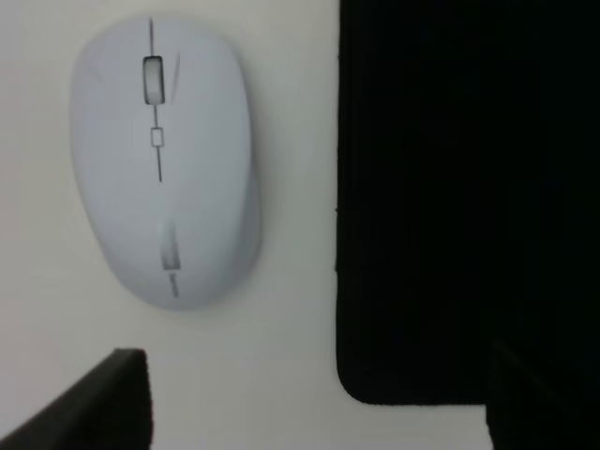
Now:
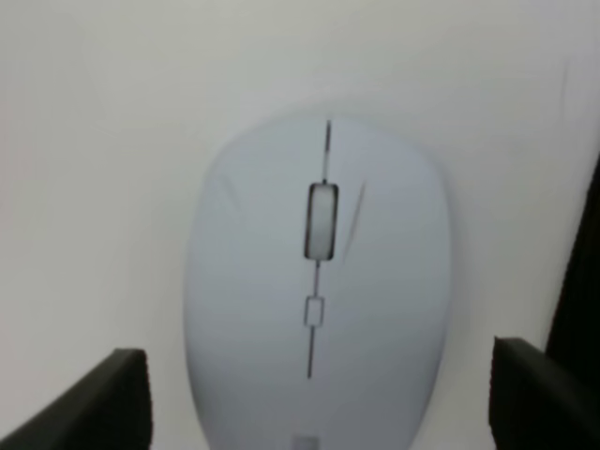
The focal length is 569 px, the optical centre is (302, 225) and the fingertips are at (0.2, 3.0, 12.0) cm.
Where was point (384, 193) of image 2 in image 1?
[192, 55]
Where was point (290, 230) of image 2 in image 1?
[132, 88]
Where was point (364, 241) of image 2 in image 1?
[184, 89]
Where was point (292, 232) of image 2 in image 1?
[134, 91]
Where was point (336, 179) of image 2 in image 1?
[159, 53]
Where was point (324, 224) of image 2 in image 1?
[155, 81]
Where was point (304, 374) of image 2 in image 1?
[157, 179]
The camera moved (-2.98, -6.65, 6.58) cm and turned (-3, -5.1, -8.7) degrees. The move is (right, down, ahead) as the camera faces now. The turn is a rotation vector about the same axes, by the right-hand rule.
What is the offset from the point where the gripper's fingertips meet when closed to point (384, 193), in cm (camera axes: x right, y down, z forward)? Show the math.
Match in image 1: (192, 55)
Lens distortion: small
With the camera's turn undone = (192, 55) rotated by (3, 5.1, 8.7) degrees = (271, 13)
Shift in y = 13 - 193 = -180 px
Pixels from centre = 13 - 225 = -212 px
Depth = (focal length * move down - pixels from centre * move ahead) / shift = (569 * (-6.65) - (-212) * 6.58) / (-180) = (-3783.85 - (-1394.96)) / (-180) = -2388.89 / (-180) = 13.3 cm
Right of the camera = (x - centre x) * depth / focal length = (384 - 302) * 13.3 / 569 = 1.9 cm
Down from the camera = (y - centre y) * depth / focal length = (193 - 225) * 13.3 / 569 = -0.7 cm
From the fingertips = (right, down, depth) - fingertips = (1.9, -0.7, 13.3) - (0.2, 3.0, 12.0) = (1.7, -3.7, 1.3) cm
Between the fingers? no
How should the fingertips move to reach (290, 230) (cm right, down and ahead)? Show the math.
Match in image 1: (132, 88)
Lens distortion: small
With the camera's turn undone = (132, 88) rotated by (3, 5.1, 8.7) degrees = (208, 39)
Shift in y = 39 - 230 = -191 px
Pixels from centre = 39 - 225 = -186 px
Depth = (focal length * move down - pixels from centre * move ahead) / shift = (569 * (-6.65) - (-186) * 6.58) / (-191) = (-3783.85 - (-1223.88)) / (-191) = -2559.97 / (-191) = 13.4 cm
Right of the camera = (x - centre x) * depth / focal length = (290 - 302) * 13.4 / 569 = -0.3 cm
Down from the camera = (y - centre y) * depth / focal length = (230 - 225) * 13.4 / 569 = 0.1 cm
From the fingertips = (right, down, depth) - fingertips = (-0.3, 0.1, 13.4) - (0.2, 3.0, 12.0) = (-0.5, -2.9, 1.4) cm
Between the fingers? no
